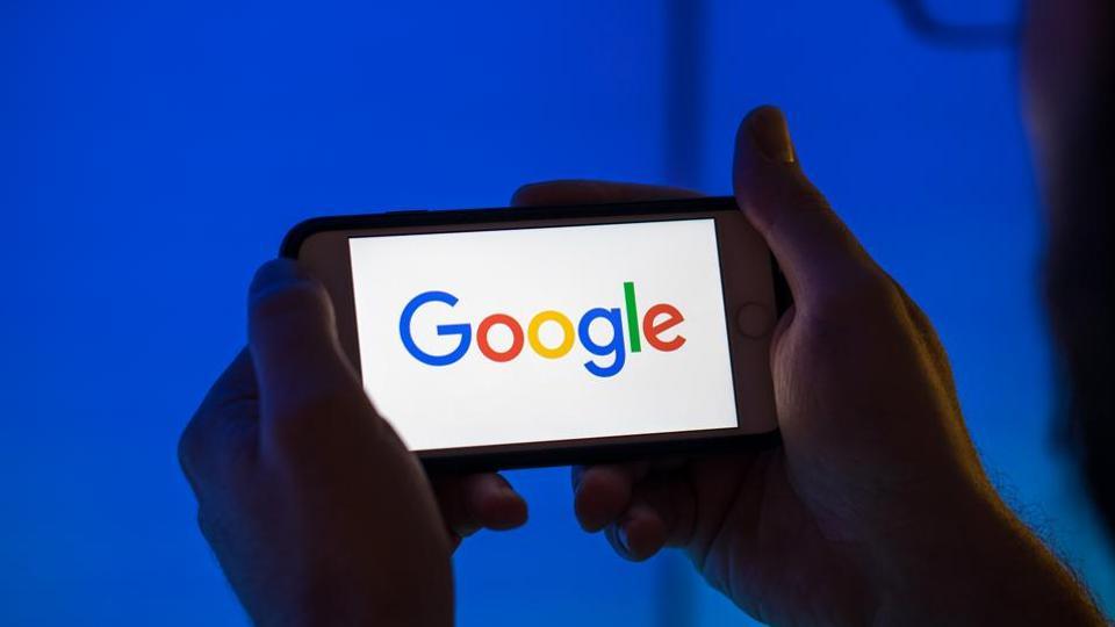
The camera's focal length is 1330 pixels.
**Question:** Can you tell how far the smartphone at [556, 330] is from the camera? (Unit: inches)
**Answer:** 14.6 in.

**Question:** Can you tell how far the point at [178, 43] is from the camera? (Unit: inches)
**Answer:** 17.4 in.

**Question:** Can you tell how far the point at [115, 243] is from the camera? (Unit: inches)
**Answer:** 17.2 in.

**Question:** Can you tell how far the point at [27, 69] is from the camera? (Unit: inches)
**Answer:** 17.2 in.

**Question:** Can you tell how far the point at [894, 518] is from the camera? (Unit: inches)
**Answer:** 13.7 in.

